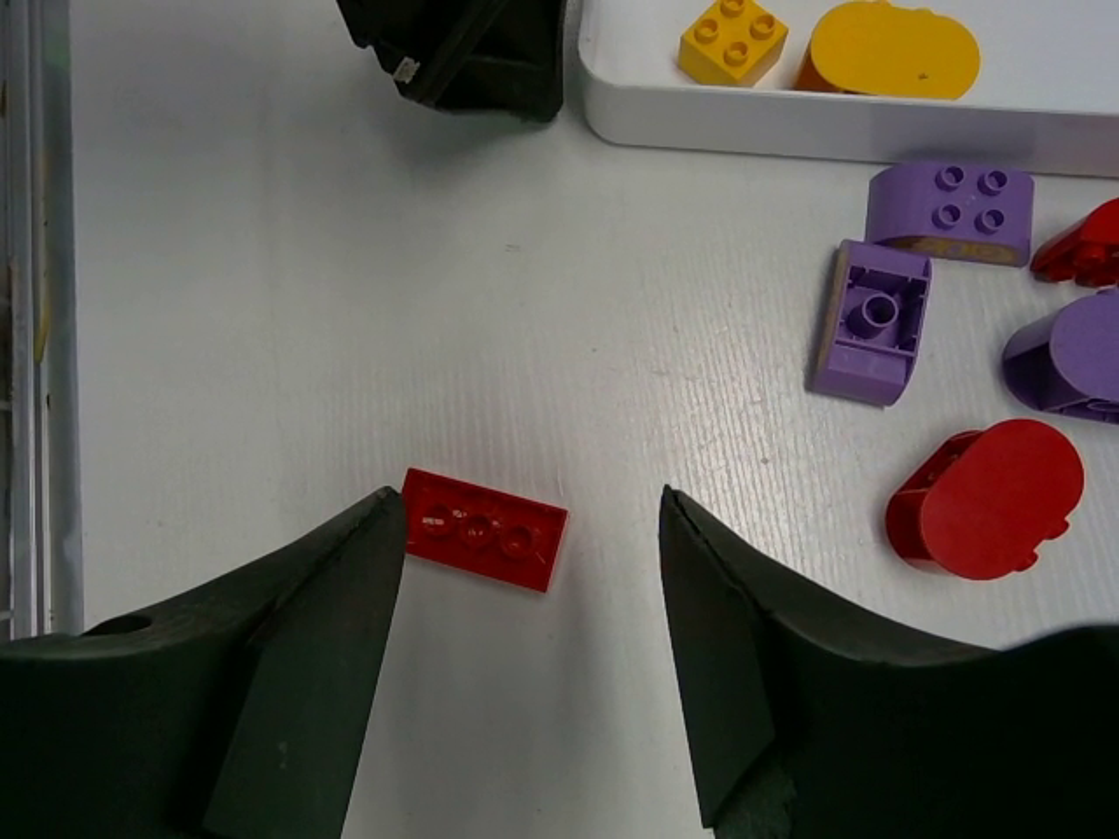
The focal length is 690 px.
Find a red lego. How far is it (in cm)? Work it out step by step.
Pixel: (483, 532)
Edges: (466, 569), (488, 490)
Apparent size = √((488 - 466)² + (569 - 490)²) = 82 px
Actual size ≈ 3.1 cm
Depth = focal length × actual size / apparent size = 690 × 3.1 / 82 = 26.1 cm
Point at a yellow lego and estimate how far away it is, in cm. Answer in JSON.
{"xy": [736, 42], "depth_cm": 27.5}
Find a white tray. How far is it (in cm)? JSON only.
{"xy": [1039, 112], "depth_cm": 24.4}
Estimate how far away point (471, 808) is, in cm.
26.4
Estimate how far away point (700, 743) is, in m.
0.111
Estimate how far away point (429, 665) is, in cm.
27.3
